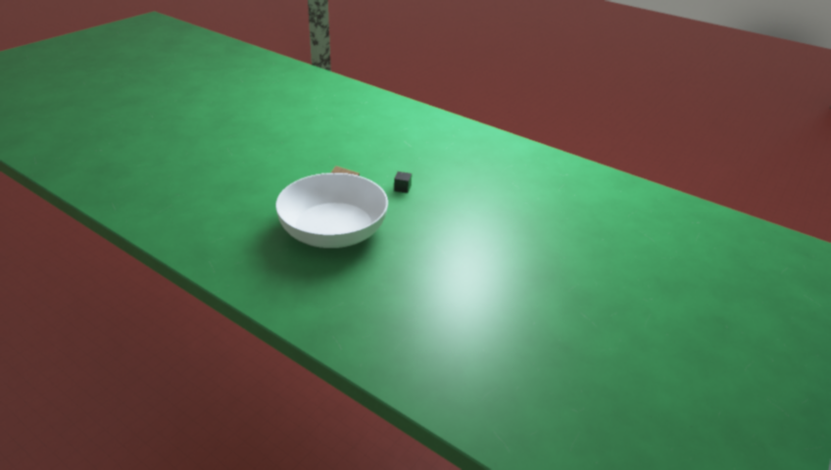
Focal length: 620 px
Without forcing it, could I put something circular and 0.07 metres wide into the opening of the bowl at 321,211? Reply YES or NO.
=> YES
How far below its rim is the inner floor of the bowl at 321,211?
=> Approximately 0.04 metres
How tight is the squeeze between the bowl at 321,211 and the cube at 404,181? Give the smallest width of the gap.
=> Approximately 0.06 metres
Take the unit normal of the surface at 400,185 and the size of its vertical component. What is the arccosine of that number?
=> Approximately 90°
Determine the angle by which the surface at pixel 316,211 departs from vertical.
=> Approximately 89°
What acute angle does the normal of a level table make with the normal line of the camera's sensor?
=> Approximately 53°
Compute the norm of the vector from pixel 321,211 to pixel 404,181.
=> Approximately 0.14 metres
